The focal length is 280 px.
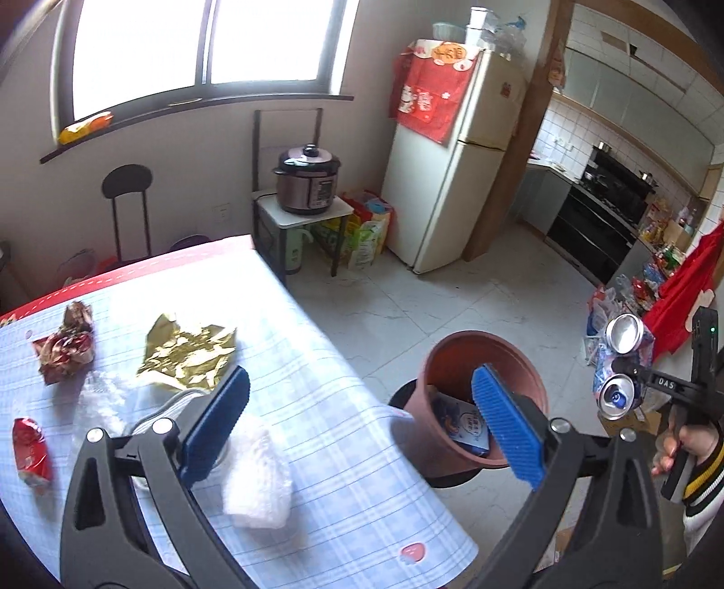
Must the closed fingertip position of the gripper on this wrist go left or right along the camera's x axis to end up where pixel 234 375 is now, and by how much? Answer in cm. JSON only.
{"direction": "left", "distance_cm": 4.9}

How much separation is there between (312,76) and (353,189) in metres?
0.78

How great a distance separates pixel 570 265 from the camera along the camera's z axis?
93.85 inches

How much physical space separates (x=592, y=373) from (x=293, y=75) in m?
2.60

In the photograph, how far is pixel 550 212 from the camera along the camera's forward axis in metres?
2.44

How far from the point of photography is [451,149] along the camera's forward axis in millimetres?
1179

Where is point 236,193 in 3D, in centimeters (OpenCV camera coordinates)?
(-63.8, -49.7, 125.2)

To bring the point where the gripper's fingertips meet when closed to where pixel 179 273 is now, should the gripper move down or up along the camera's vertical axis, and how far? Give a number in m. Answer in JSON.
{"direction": "up", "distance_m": 0.067}

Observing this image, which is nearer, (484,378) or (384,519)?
(484,378)

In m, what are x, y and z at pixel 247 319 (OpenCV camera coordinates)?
(-0.168, 0.041, 0.382)

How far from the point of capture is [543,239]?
259.4cm

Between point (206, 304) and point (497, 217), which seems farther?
point (497, 217)

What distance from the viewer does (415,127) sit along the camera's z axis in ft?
4.17

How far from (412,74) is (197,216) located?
1.35m

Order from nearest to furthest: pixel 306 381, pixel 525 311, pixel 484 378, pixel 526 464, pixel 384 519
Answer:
pixel 526 464 < pixel 484 378 < pixel 384 519 < pixel 306 381 < pixel 525 311

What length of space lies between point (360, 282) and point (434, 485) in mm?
1180

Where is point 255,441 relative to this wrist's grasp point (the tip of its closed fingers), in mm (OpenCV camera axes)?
(-102, 110, 95)

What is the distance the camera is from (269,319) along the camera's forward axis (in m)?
0.38

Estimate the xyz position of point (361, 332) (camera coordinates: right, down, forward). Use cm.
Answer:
(-0.3, 19.7, 133.0)

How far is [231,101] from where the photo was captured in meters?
0.91

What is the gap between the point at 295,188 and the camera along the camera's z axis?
1074 mm

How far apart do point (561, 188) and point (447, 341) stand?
285.9cm

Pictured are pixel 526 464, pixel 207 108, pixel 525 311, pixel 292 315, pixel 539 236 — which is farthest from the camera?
pixel 539 236

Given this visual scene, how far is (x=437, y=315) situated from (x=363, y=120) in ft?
3.91

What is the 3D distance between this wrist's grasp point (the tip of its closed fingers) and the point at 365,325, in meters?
1.24

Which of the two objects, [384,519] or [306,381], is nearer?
[384,519]

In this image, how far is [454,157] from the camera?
1187 millimetres
